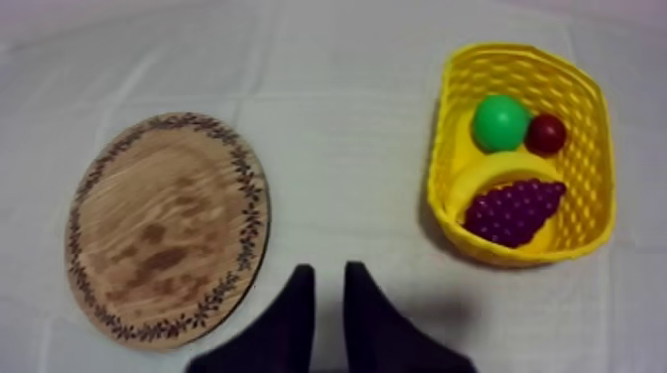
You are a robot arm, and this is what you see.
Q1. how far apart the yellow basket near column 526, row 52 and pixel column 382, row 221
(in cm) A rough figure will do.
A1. Approximately 24 centimeters

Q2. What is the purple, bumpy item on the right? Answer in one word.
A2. Grapes

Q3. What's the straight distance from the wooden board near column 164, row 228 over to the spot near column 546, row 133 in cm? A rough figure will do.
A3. Approximately 46 centimeters

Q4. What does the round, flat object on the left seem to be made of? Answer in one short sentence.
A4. It seems to be made of wood.

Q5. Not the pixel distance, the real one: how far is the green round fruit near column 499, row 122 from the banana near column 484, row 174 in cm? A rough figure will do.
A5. Approximately 6 centimeters

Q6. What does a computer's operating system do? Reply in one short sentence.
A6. It manages the computer's hardware and lets other programs run.

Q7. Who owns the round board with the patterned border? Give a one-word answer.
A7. Unknown

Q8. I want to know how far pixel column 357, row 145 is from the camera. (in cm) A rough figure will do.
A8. Approximately 45 centimeters

